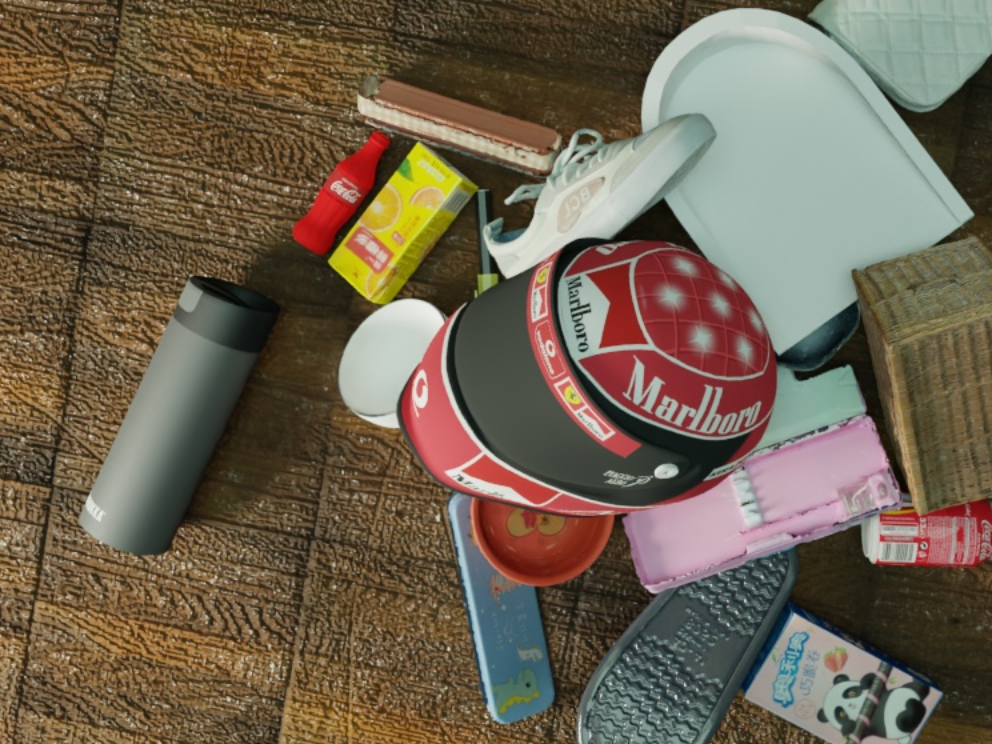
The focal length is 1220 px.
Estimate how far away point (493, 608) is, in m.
1.05
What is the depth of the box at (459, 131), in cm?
107.4
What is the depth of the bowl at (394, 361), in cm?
105.9
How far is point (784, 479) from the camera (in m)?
1.03
